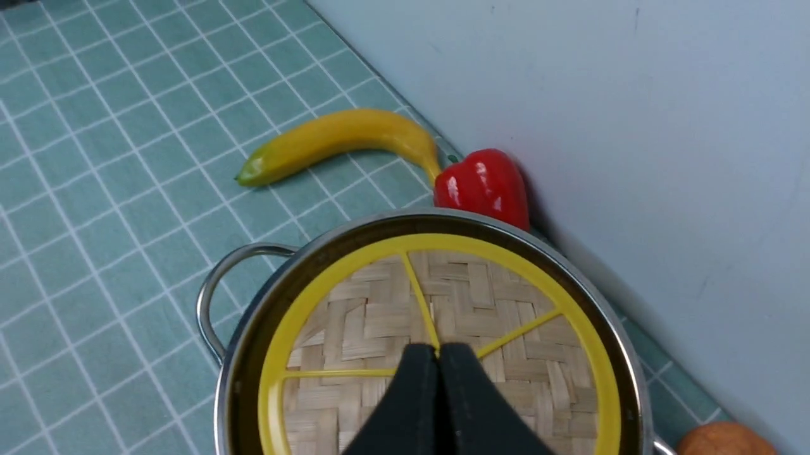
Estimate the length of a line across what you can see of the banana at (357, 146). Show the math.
Real span ≈ 16.3 cm
Endpoints: (258, 148), (435, 146)
Span in pixels = √((435 − 258)² + (148 − 146)²) = 177 px
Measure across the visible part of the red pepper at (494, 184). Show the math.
Real span ≈ 7.2 cm
Endpoints: (443, 171), (525, 193)
Span in pixels = √((525 − 443)² + (193 − 171)²) = 85 px
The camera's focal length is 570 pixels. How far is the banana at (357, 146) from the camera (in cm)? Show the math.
Distance from the camera = focal length × real span / span in pixels = 570 × 16.3 / 177 = 52.5 cm
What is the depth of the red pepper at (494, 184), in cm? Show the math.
Distance from the camera = focal length × real span / span in pixels = 570 × 7.2 / 85 = 48.3 cm
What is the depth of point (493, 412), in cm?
8.7
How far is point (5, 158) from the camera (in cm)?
52.4
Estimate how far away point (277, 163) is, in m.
0.520
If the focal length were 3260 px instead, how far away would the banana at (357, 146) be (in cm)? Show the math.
Distance from the camera = focal length × real span / span in pixels = 3260 × 16.3 / 177 = 300.2 cm
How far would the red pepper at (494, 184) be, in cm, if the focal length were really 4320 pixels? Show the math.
Distance from the camera = focal length × real span / span in pixels = 4320 × 7.2 / 85 = 365.9 cm
